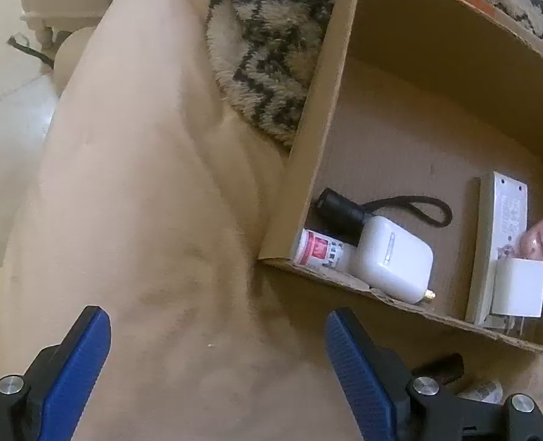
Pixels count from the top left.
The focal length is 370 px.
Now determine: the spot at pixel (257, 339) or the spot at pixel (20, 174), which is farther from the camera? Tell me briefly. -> I'd go with the spot at pixel (20, 174).
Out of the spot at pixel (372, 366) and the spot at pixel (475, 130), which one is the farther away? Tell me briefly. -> The more distant is the spot at pixel (475, 130).
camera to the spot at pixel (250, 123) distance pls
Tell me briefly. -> It's roughly 27.2 cm from the lens.
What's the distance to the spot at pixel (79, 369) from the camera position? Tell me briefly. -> About 8.2 cm.
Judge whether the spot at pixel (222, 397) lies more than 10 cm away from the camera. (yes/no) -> Yes
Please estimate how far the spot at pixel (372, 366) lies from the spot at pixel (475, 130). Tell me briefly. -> 27.6 cm or so.
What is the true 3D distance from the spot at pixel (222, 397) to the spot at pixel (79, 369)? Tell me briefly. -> Roughly 13.2 cm.
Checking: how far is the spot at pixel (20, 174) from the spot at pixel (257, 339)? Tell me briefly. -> Looks like 75.5 cm.
